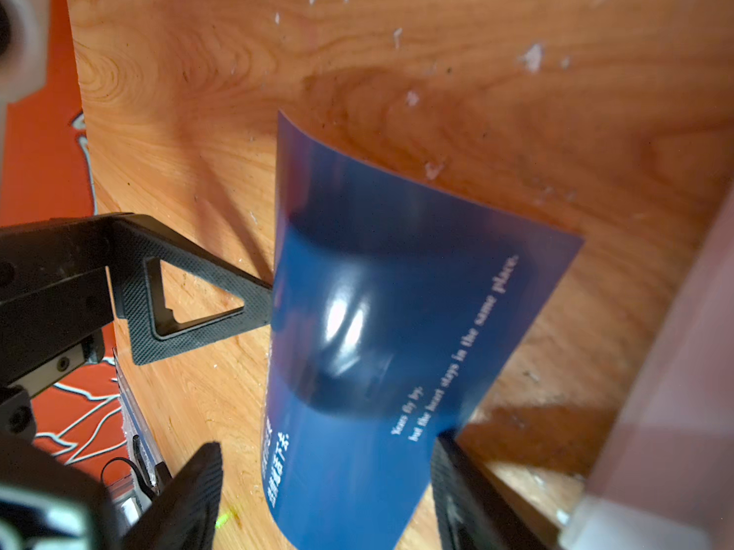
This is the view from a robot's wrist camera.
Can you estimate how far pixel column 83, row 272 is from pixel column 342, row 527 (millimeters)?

145 millimetres

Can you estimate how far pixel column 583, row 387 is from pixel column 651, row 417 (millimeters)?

11 millimetres

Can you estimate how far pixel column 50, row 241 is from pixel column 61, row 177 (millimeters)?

390 millimetres

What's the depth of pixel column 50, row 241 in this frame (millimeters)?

118 millimetres

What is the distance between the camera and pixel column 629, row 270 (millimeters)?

66 millimetres

